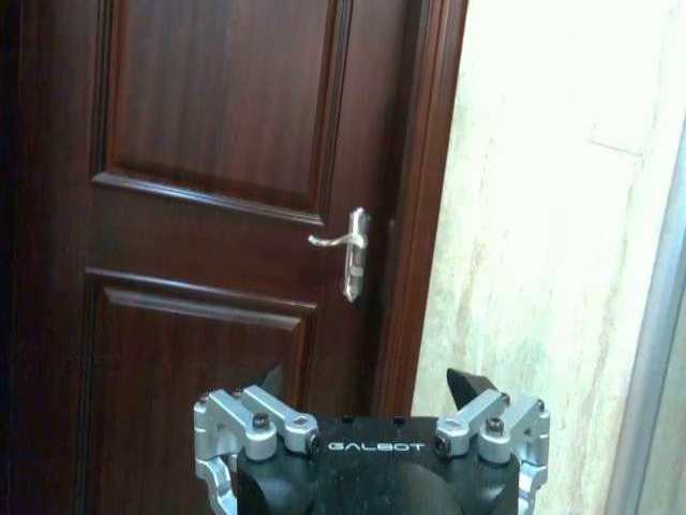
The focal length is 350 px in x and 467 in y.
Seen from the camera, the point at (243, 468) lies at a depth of 12cm.
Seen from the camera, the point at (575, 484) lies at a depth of 74cm.
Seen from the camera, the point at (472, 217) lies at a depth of 65cm.
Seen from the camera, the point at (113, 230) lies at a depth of 64cm.
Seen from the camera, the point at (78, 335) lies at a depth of 65cm.
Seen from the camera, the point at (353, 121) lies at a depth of 70cm.
